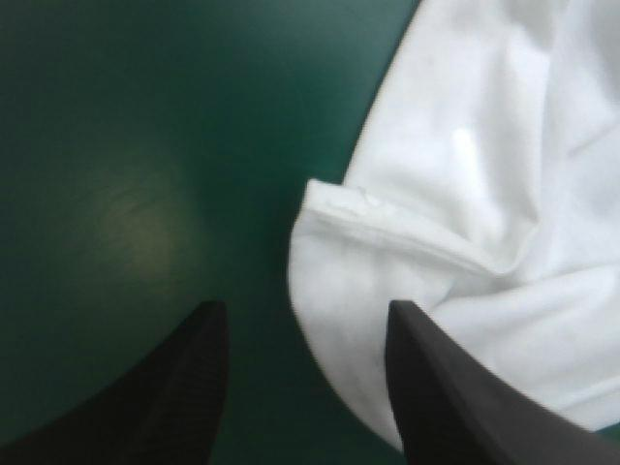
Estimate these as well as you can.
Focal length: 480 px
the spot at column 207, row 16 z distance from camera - 13.8 cm
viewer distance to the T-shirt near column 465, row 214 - 14.9 cm
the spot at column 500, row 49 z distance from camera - 13.9 cm
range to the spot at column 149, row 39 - 14.0 cm
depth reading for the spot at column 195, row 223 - 15.5 cm
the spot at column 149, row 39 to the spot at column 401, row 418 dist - 12.1 cm
